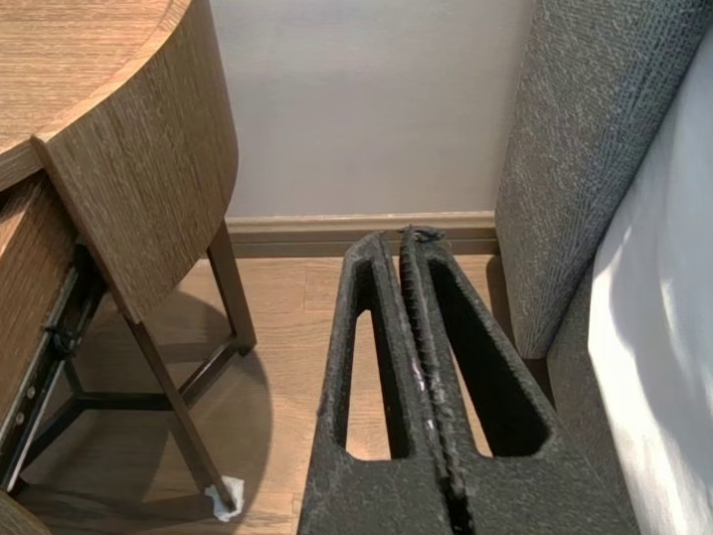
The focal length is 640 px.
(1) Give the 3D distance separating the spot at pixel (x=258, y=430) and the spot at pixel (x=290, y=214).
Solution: About 12.0 in
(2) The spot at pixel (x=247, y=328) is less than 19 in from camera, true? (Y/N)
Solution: N
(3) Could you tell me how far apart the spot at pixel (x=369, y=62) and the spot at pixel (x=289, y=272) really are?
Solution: About 17.9 in
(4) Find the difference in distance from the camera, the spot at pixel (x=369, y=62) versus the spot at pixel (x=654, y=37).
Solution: About 14.1 in
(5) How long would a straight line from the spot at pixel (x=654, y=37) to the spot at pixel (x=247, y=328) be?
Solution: About 27.6 in
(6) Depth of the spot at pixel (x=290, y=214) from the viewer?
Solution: About 36.0 in
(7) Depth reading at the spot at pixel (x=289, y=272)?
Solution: About 41.5 in
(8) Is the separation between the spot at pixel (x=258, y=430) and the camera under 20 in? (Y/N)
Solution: N
